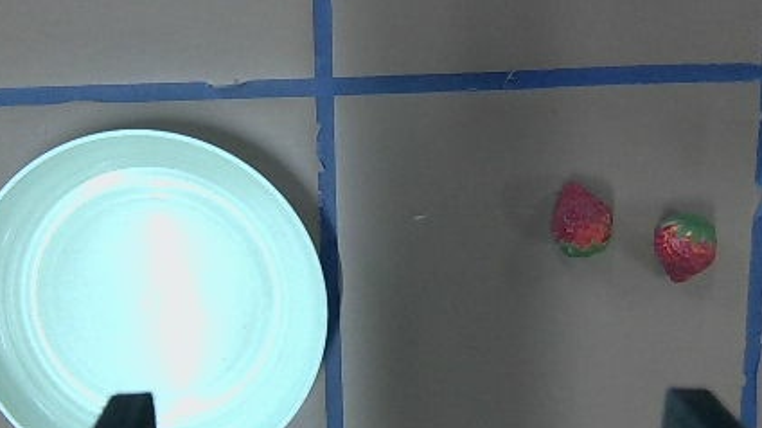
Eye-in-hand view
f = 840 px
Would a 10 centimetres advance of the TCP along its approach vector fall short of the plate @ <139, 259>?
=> yes
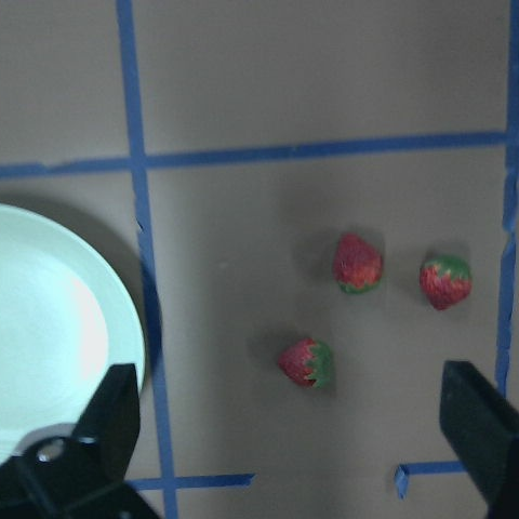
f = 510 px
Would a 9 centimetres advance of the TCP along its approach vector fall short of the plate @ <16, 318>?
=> yes
